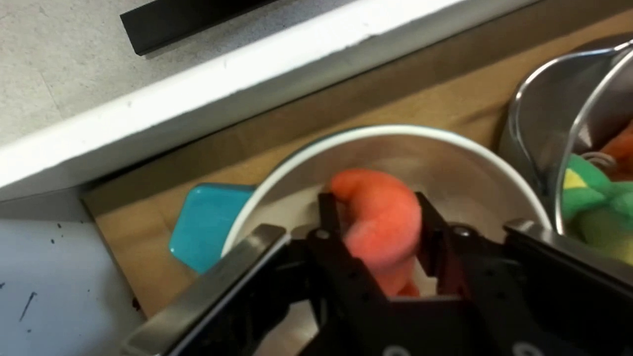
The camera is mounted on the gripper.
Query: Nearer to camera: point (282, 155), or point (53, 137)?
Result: point (53, 137)
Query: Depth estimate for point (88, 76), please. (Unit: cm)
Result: 64.1 centimetres
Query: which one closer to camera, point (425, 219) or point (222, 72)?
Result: point (222, 72)
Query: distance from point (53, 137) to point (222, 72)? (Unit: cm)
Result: 5.5 centimetres
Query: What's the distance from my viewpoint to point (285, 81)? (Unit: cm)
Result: 12.5 centimetres
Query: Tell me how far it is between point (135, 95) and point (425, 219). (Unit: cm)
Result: 10.9 centimetres
